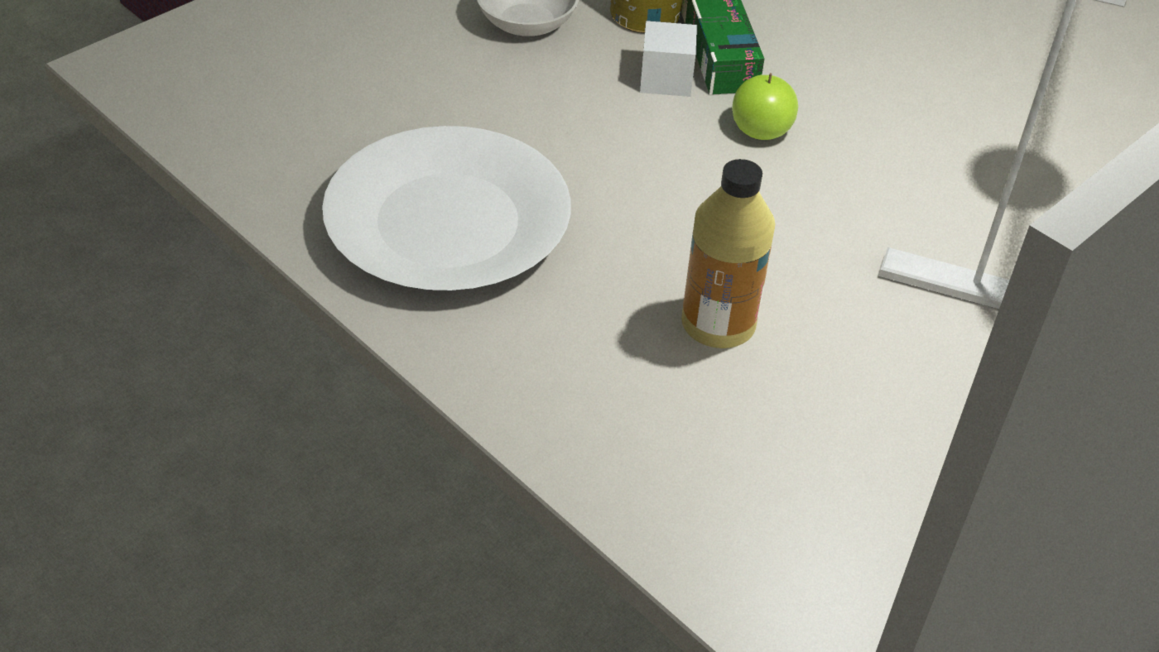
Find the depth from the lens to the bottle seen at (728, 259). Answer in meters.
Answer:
1.09
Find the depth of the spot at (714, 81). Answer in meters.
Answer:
1.39
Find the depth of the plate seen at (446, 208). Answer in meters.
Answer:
1.27
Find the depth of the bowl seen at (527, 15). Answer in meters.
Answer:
1.48
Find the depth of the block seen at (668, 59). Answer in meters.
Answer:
1.37
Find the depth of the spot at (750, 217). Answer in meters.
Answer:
1.08
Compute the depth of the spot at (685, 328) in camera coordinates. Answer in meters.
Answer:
1.18
